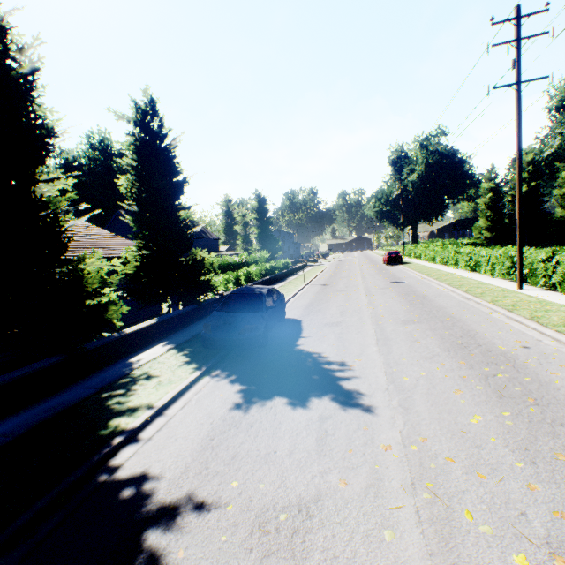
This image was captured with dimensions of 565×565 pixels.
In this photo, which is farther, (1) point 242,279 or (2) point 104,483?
(1) point 242,279

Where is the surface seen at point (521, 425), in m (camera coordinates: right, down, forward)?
(3.55, 2.12, 4.20)

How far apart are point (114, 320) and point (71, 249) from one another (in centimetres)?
622

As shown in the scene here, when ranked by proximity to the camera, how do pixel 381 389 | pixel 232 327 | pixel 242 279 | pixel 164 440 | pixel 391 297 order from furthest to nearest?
pixel 242 279 → pixel 391 297 → pixel 232 327 → pixel 381 389 → pixel 164 440

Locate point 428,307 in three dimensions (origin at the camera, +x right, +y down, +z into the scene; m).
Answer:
(6.09, 1.05, 11.77)

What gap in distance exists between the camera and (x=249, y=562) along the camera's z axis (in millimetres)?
2688

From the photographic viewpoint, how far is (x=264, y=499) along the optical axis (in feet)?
11.0

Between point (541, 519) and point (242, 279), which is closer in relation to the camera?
point (541, 519)

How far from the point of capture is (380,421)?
461cm

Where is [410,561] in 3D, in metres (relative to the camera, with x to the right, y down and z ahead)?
(1.17, 2.53, 2.57)

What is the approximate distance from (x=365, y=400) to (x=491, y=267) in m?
16.4

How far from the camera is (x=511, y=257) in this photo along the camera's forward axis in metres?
15.0

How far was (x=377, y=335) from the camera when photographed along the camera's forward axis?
8.92m

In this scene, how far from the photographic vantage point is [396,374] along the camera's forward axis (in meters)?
6.16

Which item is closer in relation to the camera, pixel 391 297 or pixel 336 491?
pixel 336 491

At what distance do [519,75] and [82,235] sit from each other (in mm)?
20850

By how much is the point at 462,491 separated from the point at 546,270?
1340cm

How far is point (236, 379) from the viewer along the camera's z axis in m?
6.77

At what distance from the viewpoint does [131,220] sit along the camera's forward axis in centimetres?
1261

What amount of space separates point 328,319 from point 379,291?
21.3 ft

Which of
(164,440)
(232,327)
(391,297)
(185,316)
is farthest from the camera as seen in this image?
(391,297)

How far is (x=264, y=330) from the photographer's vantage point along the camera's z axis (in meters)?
8.77

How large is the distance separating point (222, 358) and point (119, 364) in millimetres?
3063
